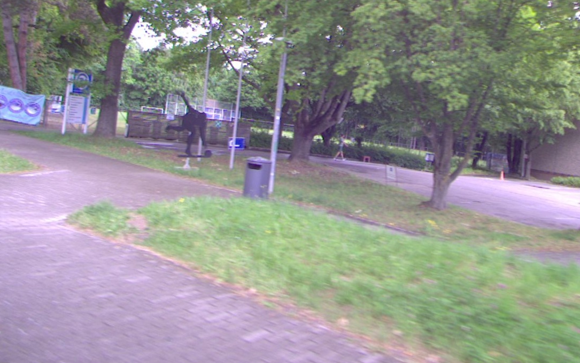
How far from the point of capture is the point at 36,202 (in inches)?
352

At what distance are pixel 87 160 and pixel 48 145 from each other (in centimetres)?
459

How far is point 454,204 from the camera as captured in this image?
17.1 metres

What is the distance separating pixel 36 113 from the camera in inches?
1286

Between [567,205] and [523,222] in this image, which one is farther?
[567,205]

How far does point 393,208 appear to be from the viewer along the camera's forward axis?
14065 mm

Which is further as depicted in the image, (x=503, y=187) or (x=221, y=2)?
(x=503, y=187)

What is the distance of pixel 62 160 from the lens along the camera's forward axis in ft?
53.9

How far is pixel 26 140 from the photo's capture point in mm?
22106

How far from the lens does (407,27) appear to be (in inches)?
478

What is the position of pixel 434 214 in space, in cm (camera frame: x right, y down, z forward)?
(383, 84, 1353)

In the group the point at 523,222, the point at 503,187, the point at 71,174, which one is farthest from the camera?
the point at 503,187

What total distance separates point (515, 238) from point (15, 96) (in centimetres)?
2984

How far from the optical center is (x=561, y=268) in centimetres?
904

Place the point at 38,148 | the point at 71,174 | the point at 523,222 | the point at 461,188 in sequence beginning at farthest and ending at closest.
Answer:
the point at 461,188
the point at 38,148
the point at 523,222
the point at 71,174

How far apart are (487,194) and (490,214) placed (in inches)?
228

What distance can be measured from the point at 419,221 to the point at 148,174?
7.77m

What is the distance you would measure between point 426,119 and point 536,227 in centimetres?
390

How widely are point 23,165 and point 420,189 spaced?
43.7ft

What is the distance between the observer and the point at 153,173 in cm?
1607

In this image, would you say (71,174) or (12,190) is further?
(71,174)

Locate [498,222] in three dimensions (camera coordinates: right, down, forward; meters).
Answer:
(5.47, 1.06, 13.27)

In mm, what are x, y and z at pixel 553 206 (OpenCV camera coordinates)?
(10253, 1001, 19337)
